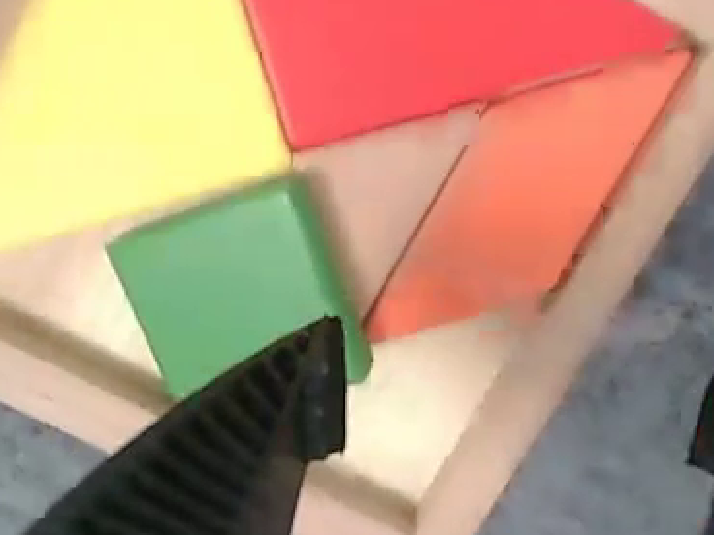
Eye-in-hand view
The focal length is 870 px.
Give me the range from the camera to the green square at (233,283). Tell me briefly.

Depth: 5.7 inches.

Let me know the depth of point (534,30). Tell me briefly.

Maybe 5.5 inches.

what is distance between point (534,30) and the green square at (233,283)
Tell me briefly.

Close to 2.5 inches.

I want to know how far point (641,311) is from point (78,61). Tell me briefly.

I get 4.2 inches.

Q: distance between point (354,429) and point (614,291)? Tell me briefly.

Best guess: 2.1 inches.

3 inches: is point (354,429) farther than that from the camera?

Yes.

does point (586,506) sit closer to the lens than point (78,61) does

No.

